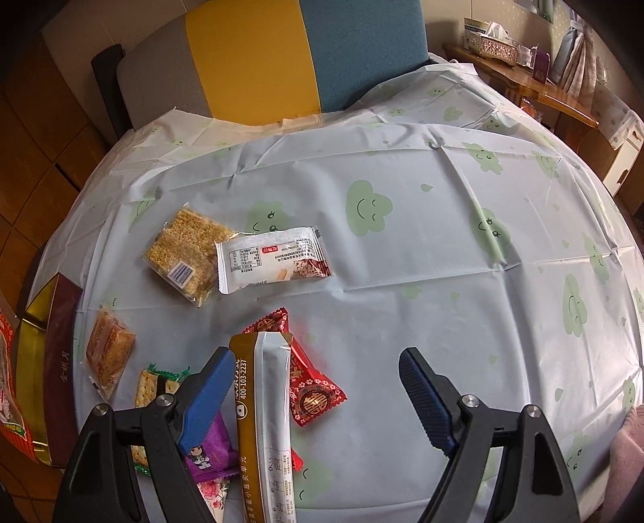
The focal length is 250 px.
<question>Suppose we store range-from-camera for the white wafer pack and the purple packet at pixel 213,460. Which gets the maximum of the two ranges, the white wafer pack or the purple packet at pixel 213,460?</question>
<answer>the white wafer pack</answer>
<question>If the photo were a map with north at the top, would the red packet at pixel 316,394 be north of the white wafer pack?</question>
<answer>no</answer>
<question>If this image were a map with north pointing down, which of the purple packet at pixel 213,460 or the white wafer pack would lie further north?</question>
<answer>the purple packet</answer>
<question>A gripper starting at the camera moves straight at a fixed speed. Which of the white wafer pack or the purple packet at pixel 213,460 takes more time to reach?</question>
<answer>the white wafer pack</answer>
